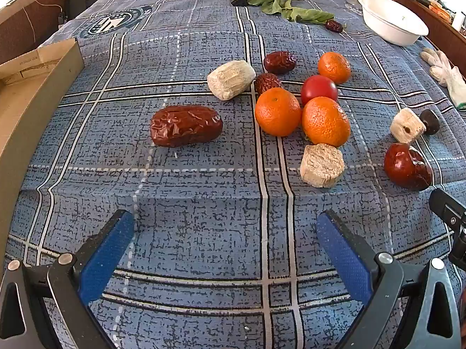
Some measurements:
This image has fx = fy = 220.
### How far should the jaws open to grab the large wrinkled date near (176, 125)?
0.024 m

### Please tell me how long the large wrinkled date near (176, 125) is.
0.044 m

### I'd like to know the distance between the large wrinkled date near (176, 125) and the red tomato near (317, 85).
0.106 m

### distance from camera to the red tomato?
0.148 m

